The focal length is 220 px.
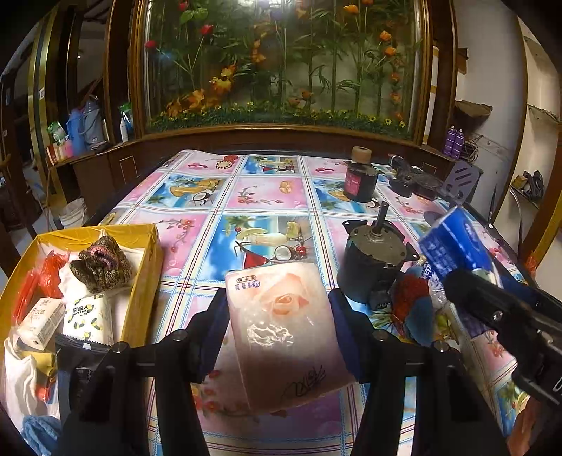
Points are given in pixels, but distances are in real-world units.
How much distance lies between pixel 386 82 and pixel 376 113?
0.783 feet

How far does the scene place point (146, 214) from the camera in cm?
30.1

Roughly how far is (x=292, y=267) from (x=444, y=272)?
0.088m

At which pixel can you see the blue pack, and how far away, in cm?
[453, 245], 8.7 cm

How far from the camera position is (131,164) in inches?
43.94

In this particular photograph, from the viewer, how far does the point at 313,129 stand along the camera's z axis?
109.3 cm

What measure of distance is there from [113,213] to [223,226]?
21.1 centimetres

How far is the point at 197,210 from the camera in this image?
12.56 inches

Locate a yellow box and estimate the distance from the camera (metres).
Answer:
[148, 267], 0.177 metres

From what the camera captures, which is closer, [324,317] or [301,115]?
[324,317]

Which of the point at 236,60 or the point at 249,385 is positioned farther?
the point at 236,60

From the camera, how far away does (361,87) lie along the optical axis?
1.032 metres

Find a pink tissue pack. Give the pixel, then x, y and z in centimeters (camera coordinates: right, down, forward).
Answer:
(285, 316), at (0.2, 3.9, 10.0)

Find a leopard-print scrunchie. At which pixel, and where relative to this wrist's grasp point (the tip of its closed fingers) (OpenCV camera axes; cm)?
(102, 263), offset (-15.9, -1.0, 1.3)

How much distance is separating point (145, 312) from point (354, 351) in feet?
0.551

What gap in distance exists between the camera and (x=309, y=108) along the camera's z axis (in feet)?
3.628

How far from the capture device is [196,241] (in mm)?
262

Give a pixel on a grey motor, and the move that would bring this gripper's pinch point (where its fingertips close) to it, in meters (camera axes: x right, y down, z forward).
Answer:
(372, 260), offset (0.075, -0.016, 0.032)

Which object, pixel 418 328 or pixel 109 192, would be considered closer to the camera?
pixel 418 328

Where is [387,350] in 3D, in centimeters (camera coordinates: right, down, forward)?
(3.9, 4.2, 6.4)

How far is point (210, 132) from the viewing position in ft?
3.574

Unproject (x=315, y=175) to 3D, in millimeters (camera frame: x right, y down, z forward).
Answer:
(77, -132, 450)
